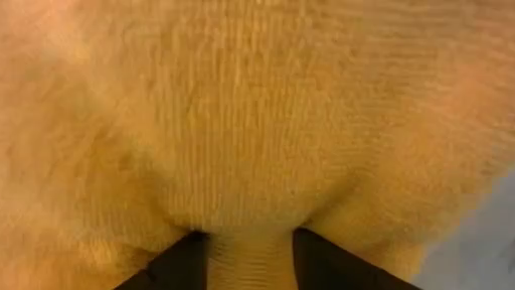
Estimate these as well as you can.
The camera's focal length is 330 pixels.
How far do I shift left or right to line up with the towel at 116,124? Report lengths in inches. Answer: left by 1.6 inches
